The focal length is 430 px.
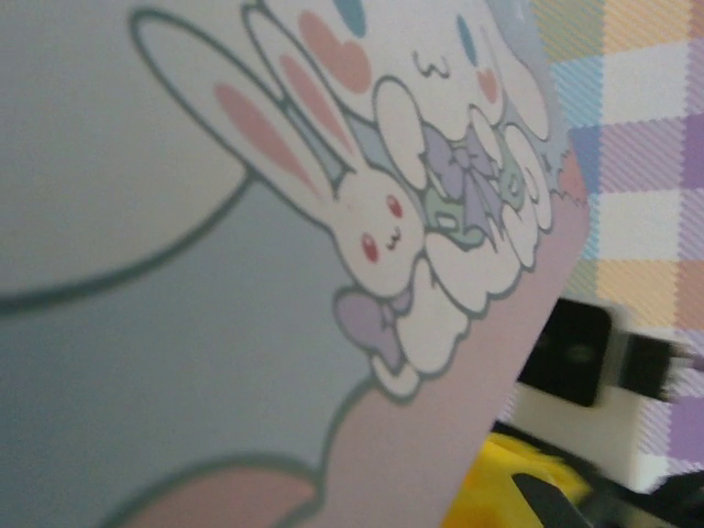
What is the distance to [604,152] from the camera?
55.9cm

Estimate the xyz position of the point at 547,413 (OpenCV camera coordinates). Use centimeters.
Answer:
(8.4, 6.1, 17.9)

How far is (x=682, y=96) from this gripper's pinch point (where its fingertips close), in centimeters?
63.4

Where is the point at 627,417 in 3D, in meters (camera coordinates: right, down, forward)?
(0.109, 0.059, 0.165)

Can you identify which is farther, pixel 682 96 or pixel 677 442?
pixel 677 442

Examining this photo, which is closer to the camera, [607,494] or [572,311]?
[607,494]

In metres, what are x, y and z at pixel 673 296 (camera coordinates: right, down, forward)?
(0.417, 0.039, 0.543)

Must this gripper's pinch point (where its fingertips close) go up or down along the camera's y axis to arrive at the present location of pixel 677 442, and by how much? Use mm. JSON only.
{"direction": "down", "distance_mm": 197}

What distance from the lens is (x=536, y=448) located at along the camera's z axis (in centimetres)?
16.4

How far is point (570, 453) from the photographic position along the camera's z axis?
16.1 centimetres

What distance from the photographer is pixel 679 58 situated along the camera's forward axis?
0.515 meters

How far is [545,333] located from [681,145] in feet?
1.658

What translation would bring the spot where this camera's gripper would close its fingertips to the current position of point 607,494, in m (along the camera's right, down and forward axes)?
(0.083, 0.038, 0.043)

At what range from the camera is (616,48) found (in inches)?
21.31

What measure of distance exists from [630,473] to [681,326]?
0.493 metres

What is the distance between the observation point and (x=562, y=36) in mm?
566

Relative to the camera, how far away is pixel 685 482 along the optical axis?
0.659 feet

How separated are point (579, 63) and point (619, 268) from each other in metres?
0.276

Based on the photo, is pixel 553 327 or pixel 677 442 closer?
pixel 553 327

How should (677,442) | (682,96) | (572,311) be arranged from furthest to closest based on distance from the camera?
(677,442) > (682,96) > (572,311)

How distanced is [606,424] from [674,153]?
511 mm

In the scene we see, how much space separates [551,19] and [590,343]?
0.566 meters

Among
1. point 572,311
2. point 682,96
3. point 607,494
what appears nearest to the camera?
point 607,494

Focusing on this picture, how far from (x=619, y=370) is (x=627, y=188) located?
1.596ft

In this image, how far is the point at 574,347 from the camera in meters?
0.173

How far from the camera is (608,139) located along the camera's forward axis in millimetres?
555
